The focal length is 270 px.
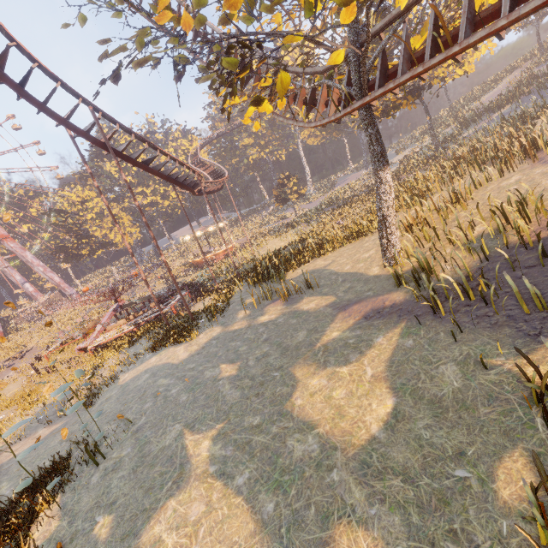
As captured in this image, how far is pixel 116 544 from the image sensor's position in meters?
5.15

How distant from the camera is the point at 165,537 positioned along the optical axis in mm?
4945

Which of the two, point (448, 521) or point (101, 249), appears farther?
point (101, 249)

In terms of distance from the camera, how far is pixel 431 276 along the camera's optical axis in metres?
9.49

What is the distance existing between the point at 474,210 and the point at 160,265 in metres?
22.0

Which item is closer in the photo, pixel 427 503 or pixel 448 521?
pixel 448 521

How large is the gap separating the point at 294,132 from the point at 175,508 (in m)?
75.4

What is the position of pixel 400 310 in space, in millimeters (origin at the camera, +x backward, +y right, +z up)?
(-8742, 4030, -1161)

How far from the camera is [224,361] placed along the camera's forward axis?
10.3 meters

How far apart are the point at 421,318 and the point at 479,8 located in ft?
41.1

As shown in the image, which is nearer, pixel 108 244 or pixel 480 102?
pixel 480 102

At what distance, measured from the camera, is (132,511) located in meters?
5.68

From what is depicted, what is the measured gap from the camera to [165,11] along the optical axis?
7.19 meters

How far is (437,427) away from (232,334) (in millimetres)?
8989

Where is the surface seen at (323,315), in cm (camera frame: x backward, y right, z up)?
(-1090, 196, -165)

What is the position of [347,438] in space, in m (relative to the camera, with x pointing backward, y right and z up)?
(-5.49, 1.47, -3.30)

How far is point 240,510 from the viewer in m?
4.92

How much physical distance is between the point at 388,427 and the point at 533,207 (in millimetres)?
9657

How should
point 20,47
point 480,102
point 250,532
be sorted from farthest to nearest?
point 480,102 > point 20,47 > point 250,532

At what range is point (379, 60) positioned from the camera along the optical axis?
935cm

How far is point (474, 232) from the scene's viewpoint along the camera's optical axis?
34.3 feet

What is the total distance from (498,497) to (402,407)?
1979 mm

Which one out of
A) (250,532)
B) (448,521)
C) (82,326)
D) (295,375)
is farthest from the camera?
(82,326)
